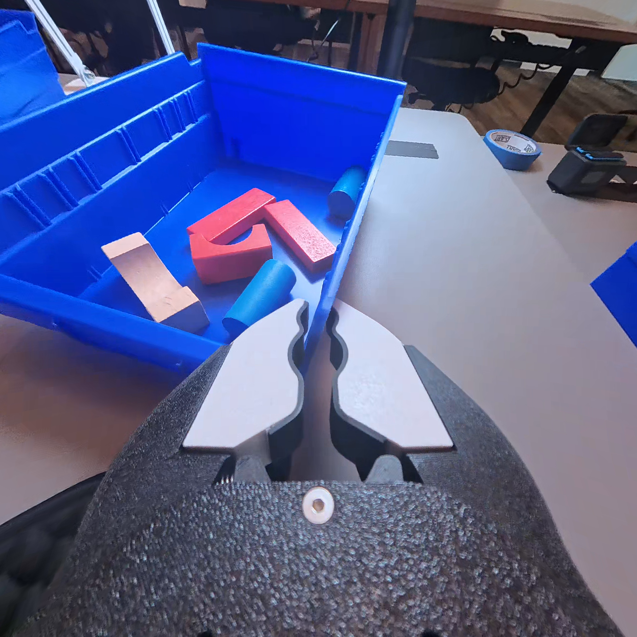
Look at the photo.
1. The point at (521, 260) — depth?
Maybe 27.8 cm.
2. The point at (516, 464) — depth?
Maybe 6.0 cm.
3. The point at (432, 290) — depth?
Maybe 24.5 cm.
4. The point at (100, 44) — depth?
Maybe 175.9 cm.
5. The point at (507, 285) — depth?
Maybe 25.6 cm.
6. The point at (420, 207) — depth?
Maybe 31.7 cm.
